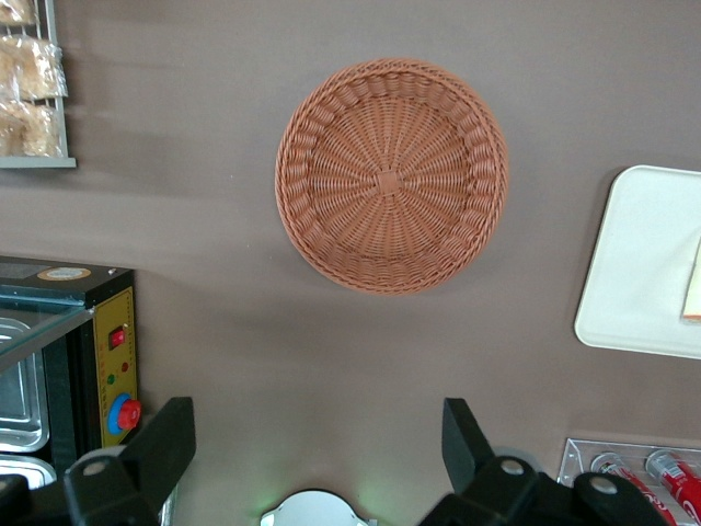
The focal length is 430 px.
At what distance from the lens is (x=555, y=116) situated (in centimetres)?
56.2

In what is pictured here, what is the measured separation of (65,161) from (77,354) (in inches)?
10.37

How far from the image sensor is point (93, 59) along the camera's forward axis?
0.561 meters

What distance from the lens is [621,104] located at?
1.823 ft

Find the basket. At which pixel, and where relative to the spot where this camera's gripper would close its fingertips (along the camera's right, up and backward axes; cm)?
(390, 174), offset (6.2, 18.0, -41.3)

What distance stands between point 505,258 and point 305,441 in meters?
0.434

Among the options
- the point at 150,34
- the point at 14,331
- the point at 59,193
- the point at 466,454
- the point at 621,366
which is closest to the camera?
the point at 466,454

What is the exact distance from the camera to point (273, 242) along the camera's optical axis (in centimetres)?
61.7

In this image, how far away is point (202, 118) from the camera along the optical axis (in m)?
0.576

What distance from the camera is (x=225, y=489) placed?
0.731m

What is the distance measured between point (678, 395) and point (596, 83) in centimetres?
49.0

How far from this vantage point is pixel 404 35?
1.779ft

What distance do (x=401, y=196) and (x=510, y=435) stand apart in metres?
0.429

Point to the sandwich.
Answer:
(692, 279)

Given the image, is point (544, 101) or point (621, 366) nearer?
point (544, 101)

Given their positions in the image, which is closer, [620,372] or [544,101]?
[544,101]

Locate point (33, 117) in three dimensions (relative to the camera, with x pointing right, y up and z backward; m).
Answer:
(-0.423, 0.200, -0.559)

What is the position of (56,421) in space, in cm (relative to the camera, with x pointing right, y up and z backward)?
(-38.7, -19.9, -55.0)

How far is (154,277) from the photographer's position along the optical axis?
0.637 metres

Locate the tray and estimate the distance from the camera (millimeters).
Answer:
(642, 264), 607 millimeters
